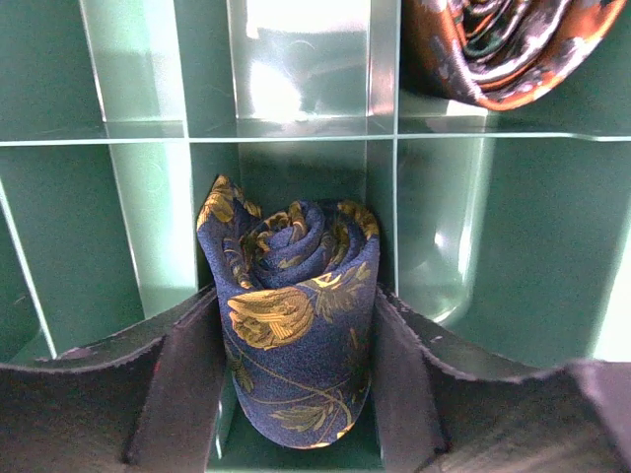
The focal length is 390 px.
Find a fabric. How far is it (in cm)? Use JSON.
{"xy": [294, 271], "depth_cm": 13.3}
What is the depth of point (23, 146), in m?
0.129
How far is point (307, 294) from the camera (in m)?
0.105
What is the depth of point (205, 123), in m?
0.129
